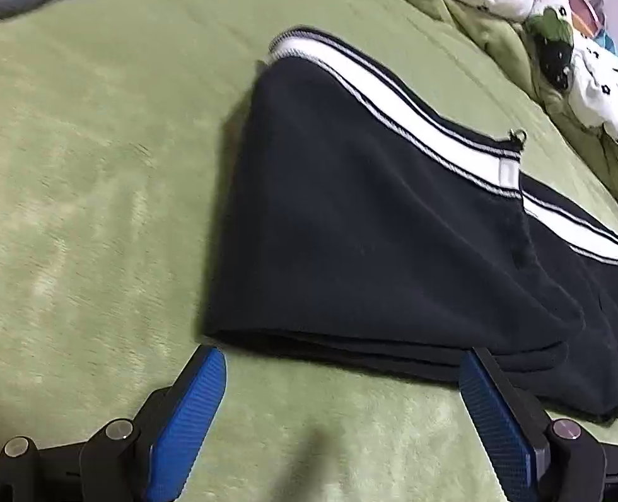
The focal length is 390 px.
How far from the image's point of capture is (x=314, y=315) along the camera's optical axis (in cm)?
15.8

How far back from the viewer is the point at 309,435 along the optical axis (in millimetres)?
158

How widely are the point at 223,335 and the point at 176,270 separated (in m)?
0.036

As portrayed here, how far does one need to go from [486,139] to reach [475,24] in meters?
0.565

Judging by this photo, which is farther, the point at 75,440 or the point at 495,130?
the point at 495,130

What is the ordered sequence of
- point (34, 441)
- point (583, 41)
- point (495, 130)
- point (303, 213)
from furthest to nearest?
point (583, 41), point (495, 130), point (303, 213), point (34, 441)

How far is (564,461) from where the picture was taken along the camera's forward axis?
0.058 meters

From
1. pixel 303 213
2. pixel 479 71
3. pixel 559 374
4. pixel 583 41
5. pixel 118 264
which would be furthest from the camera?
pixel 583 41

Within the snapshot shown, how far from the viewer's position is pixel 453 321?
0.192 meters

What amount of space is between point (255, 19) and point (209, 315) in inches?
11.99

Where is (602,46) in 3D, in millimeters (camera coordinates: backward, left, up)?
(-804, -874, 631)

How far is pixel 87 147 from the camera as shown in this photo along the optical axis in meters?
0.176

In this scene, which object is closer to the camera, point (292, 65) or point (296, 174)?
point (296, 174)

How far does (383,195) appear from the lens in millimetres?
240

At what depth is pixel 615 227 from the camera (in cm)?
64.2

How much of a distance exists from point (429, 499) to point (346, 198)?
173mm

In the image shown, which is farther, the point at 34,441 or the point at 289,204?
the point at 289,204

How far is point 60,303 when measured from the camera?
5.29 inches

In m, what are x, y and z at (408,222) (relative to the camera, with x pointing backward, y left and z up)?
(-0.230, -0.060, 0.017)

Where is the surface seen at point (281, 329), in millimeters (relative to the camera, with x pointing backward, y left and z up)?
(-150, 11, -31)

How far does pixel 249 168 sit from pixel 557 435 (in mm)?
164

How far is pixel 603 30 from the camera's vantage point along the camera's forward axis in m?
0.799

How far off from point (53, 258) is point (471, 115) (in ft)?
1.619
